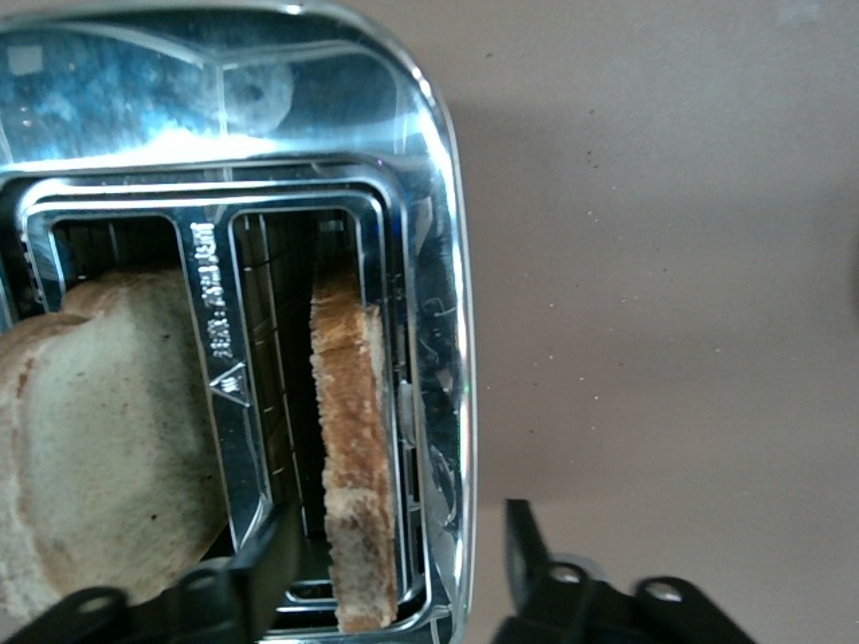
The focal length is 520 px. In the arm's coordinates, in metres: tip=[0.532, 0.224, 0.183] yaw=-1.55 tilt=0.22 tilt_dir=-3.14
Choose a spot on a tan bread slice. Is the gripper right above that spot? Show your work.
Tan bread slice: pixel (344, 329)
Going straight down, the gripper lands at: (401, 524)
Error right in the image ≈ -0.012 m
Error up in the image ≈ 0.067 m
Image right, in the arm's axes = (cos(yaw), sin(yaw)) = (cos(-1.55), sin(-1.55)) = (0.021, -1.000)
Image up, in the arm's axes = (-sin(yaw), cos(yaw)) = (1.000, 0.021)
Move = error right · image right + error up · image up = -0.012 · (0.021, -1.000) + 0.067 · (1.000, 0.021) = (0.067, 0.013) m
Goal = tip + move = (0.532, 0.224) + (0.067, 0.013) = (0.599, 0.237) m
Distance to move = √(0.067² + 0.013²) = 0.068 m
Lined up (within 0.02 m)? 0.068 ≥ 0.02, so no
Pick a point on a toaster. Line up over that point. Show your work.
Toaster: pixel (239, 141)
Going straight down, the gripper lands at: (401, 524)
Error right in the image ≈ -0.039 m
Error up in the image ≈ 0.115 m
Image right, in the arm's axes = (cos(yaw), sin(yaw)) = (cos(-1.55), sin(-1.55)) = (0.021, -1.000)
Image up, in the arm's axes = (-sin(yaw), cos(yaw)) = (1.000, 0.021)
Move = error right · image right + error up · image up = -0.039 · (0.021, -1.000) + 0.115 · (1.000, 0.021) = (0.114, 0.041) m
Goal = tip + move = (0.532, 0.224) + (0.114, 0.041) = (0.646, 0.265) m
Distance to move = √(0.114² + 0.041²) = 0.121 m
Lined up to begin with (within 0.02 m)? 0.121 ≥ 0.02, so no
